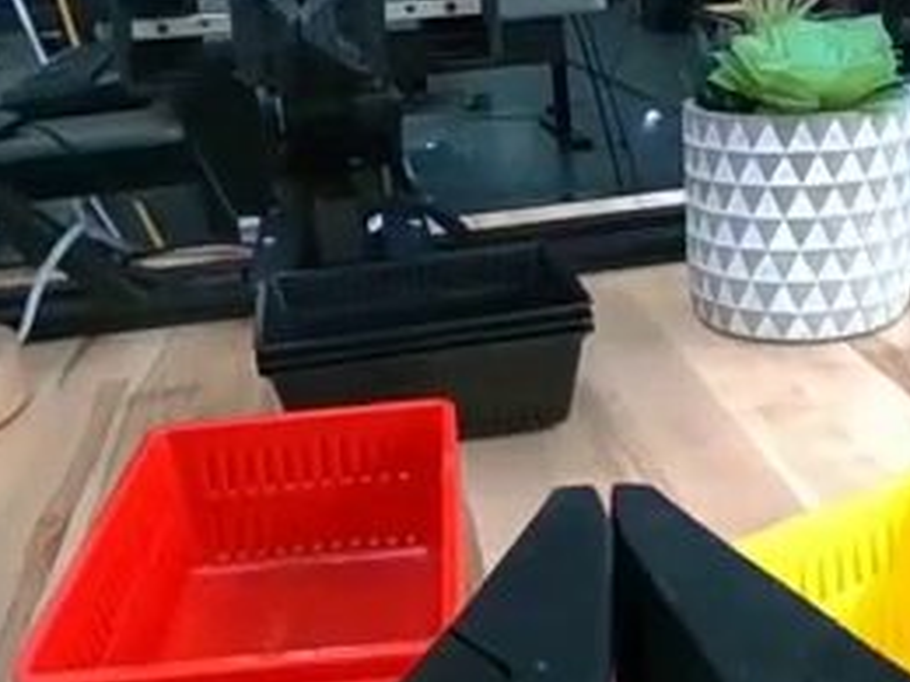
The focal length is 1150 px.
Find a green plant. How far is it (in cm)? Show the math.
Pixel: (799, 61)
Edges: (719, 33), (883, 33)
Span in the image = 883 - 719 = 164 px
Physical span ≈ 8.7 cm
Depth = focal length × physical span / span in the image = 1150 × 8.7 / 164 = 61.0 cm
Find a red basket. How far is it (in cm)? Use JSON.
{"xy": [260, 582], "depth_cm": 42.0}
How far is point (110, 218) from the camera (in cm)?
109.3
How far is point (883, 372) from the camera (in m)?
0.58
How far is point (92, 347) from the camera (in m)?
0.71
